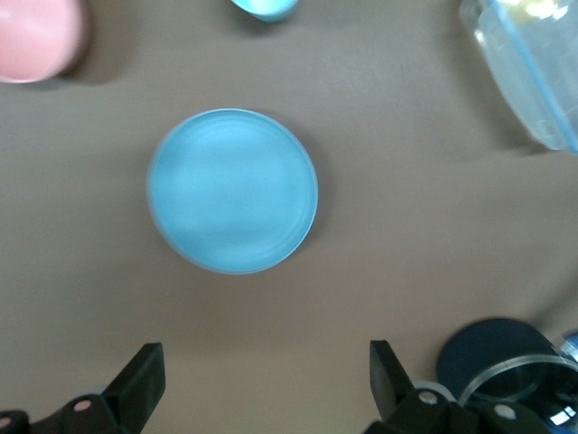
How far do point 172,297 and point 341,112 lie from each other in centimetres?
32.9

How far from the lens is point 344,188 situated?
430 mm

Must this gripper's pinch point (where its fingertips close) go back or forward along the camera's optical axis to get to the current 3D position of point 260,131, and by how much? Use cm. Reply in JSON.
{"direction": "forward", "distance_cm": 24.5}

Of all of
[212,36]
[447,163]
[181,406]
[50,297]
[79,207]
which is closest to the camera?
[212,36]

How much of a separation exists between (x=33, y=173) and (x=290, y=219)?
0.33 metres

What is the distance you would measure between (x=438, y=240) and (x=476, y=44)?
0.748ft

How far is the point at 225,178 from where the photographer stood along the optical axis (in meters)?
0.43

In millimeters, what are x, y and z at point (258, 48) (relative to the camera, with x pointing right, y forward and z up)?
(-36, 387, 189)

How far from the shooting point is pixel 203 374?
1.687 ft

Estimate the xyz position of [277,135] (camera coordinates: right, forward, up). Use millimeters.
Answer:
(-16, 409, 97)

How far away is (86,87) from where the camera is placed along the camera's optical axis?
1.328 feet

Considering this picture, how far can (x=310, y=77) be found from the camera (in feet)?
1.29

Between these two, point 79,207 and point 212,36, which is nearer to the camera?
point 212,36

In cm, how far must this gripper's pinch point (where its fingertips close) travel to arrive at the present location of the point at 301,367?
37.7

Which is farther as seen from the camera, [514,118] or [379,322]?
[379,322]

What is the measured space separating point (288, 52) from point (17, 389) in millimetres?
625

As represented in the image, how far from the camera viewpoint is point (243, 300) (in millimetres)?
479

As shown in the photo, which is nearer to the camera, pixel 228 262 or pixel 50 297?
pixel 228 262

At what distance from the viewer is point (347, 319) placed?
0.48 m

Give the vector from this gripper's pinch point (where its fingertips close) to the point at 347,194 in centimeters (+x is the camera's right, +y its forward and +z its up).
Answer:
(8.0, 26.8, 8.9)

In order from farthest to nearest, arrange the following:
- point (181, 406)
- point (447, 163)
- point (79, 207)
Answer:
point (181, 406) > point (79, 207) > point (447, 163)

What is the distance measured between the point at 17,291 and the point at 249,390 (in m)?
0.36

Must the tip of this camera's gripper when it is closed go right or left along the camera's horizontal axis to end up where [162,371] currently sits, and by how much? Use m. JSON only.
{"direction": "left", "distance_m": 0.044}

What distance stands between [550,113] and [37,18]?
535 millimetres

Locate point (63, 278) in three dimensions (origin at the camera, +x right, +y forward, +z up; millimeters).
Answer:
(-314, 477, -83)

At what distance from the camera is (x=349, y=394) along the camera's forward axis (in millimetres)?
517

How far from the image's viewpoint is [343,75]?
15.43 inches
